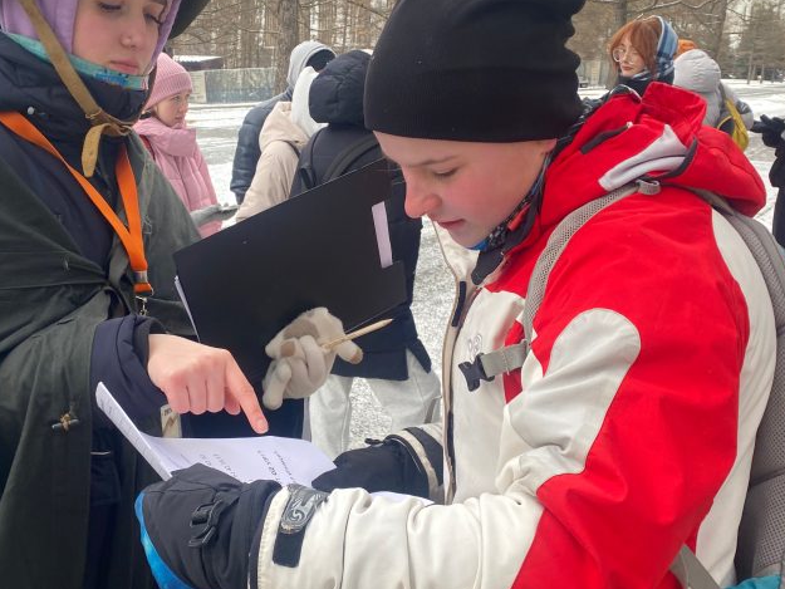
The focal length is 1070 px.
- Width of the black clipboard please.
- 0.19 metres
- Width of the white mitten please.
- 0.09 metres
